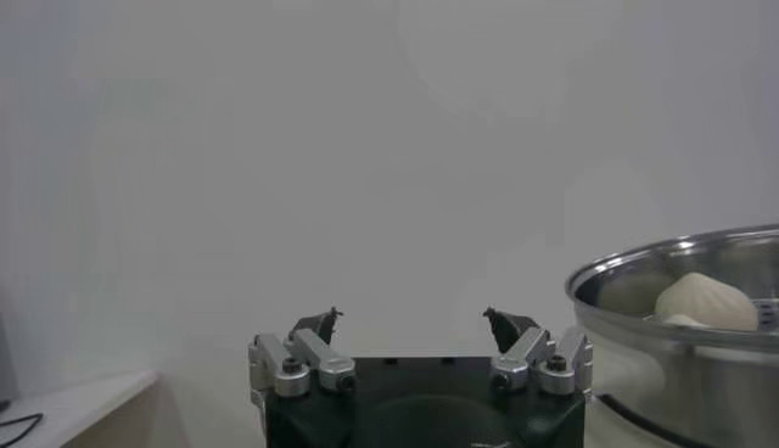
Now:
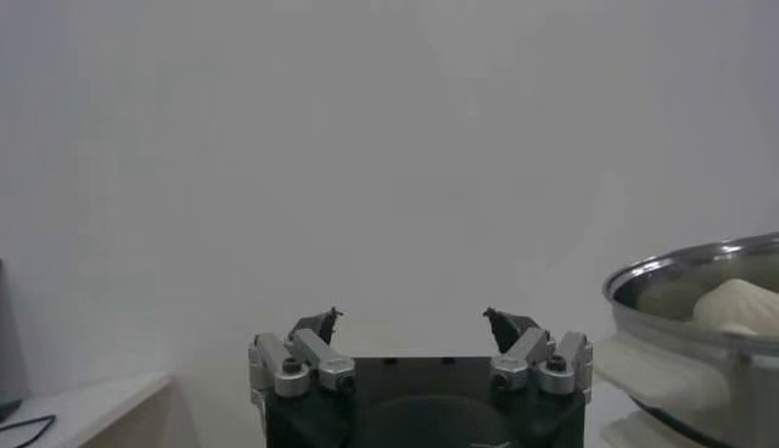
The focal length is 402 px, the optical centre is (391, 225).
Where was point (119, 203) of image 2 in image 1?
[104, 205]
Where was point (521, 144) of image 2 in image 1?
[498, 143]
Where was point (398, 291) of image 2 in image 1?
[380, 289]
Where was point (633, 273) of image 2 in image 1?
[596, 269]
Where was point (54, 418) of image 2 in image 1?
[41, 416]
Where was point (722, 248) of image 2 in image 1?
[679, 245]
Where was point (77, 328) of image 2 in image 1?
[64, 328]
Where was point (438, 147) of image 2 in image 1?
[417, 147]
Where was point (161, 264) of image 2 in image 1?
[146, 265]
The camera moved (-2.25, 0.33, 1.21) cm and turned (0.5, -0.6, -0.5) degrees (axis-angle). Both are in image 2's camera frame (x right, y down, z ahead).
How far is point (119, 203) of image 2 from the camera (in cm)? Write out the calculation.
Same point in image 1: (104, 205)
Lens distortion: small
With the camera's turn undone = (104, 205) rotated by (-0.5, 0.6, 0.5) degrees = (111, 206)
Shift in x = 111 − 119 = -8 px, too small to triangulate
Depth by eye ≈ 62.4 cm
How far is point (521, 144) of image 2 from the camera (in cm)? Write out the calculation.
Same point in image 1: (498, 143)
Lens distortion: small
With the camera's turn undone = (498, 143) rotated by (-0.5, 0.6, 0.5) degrees = (503, 147)
Shift in x = 503 − 521 = -18 px
Pixels from centre = 503 − 391 = 112 px
Depth = (focal length × move right − pixels from centre × move ahead) ÷ shift = (402 × (-2.25) − 112 × 1.21) ÷ (-18) = (-904.5 − 135.52) ÷ (-18) = -1040.02 ÷ (-18) = 57.8 cm
